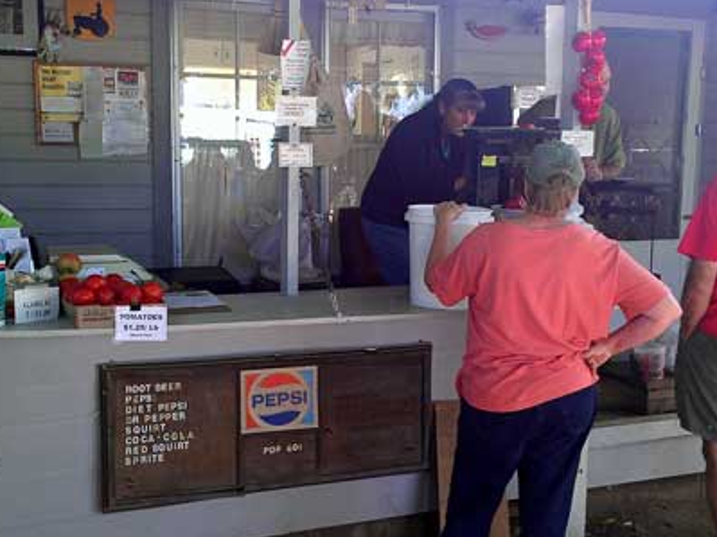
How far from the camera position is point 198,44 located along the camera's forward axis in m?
5.56

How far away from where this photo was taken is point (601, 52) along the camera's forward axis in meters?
3.86

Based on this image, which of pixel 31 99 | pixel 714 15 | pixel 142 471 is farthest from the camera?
pixel 714 15

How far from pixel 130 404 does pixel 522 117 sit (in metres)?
2.16

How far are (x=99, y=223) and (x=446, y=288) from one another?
3.29 meters

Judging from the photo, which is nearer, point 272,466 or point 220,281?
point 272,466

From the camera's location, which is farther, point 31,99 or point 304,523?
point 31,99

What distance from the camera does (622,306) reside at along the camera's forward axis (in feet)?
9.02

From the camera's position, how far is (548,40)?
399 centimetres

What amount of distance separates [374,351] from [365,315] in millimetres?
139

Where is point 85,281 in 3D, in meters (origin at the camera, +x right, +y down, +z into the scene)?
(-0.92, 0.04, 3.18)

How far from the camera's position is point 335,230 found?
5903mm

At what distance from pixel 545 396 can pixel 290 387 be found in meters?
1.09

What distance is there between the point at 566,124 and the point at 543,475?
1.76m

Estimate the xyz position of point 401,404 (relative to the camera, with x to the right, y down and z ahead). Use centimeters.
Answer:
(16, 52, 357)

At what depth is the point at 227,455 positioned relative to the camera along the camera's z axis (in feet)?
10.9

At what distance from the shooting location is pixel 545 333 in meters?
2.61

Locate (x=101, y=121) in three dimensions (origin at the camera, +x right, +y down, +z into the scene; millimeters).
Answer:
(-1452, -834, 5336)

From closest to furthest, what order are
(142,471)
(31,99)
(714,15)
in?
(142,471)
(31,99)
(714,15)

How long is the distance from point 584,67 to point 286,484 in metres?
2.06

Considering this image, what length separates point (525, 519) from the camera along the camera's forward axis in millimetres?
2781

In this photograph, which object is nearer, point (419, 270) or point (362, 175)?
point (419, 270)

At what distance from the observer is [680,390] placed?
335 centimetres
